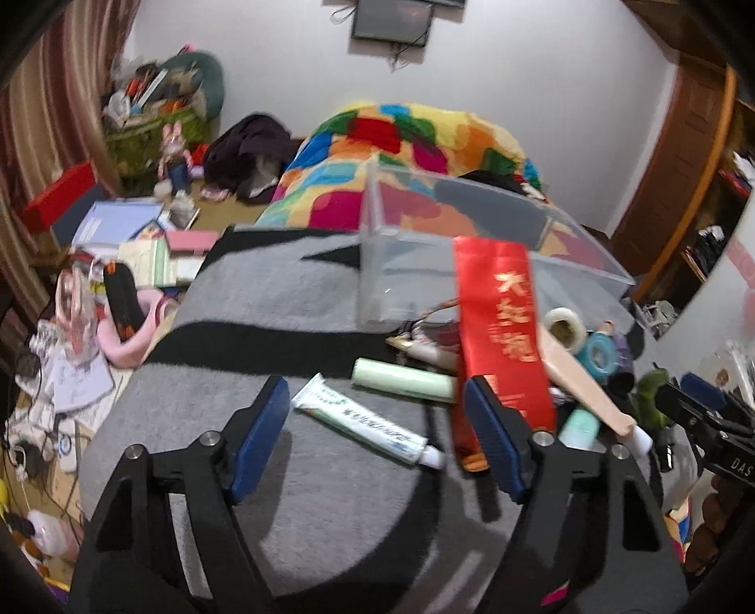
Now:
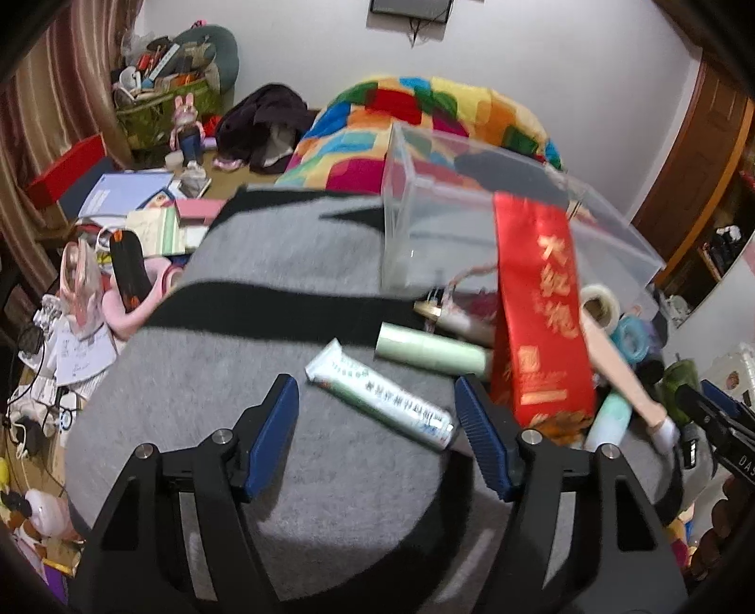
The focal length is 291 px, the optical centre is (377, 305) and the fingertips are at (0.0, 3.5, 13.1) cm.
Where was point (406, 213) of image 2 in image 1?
[379, 254]
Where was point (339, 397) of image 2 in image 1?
[322, 422]
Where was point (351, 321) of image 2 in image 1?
[331, 356]
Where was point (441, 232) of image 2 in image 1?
[414, 267]
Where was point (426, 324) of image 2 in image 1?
[398, 355]
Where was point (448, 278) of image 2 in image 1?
[420, 312]
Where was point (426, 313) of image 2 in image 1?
[398, 345]
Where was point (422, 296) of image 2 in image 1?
[395, 330]
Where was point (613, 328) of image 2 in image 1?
[580, 348]
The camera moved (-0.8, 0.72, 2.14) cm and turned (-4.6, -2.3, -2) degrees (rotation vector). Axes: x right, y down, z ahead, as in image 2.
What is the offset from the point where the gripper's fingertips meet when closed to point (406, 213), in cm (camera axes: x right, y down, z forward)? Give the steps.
In image 1: (379, 254)
Lens distortion: too large to triangulate
Depth by eye: about 15.0 cm
Right of the camera: about 1.5 cm
Down from the camera: about -4.9 cm
Offset = (right, down, depth) - fingertips = (1.5, -4.9, 15.0) - (0.0, 3.5, 13.1) = (1.5, -8.4, 1.9) cm
If I closed now, would that point be between the fingertips? no
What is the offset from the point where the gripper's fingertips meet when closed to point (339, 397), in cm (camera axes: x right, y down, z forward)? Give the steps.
In image 1: (322, 422)
Lens distortion: small
With the camera's turn undone = (322, 422) rotated by (4.6, 2.3, 2) degrees = (332, 393)
Parallax in x = 332 - 339 = -7 px, too small to triangulate
Depth by eye: about 12.9 cm
Right of the camera: about -1.8 cm
Down from the camera: about 4.3 cm
Offset = (right, down, depth) - fingertips = (-1.8, 4.3, 12.9) - (0.0, 3.5, 13.1) = (-1.8, 0.8, -0.2) cm
If I closed now, would that point be between the fingertips? yes
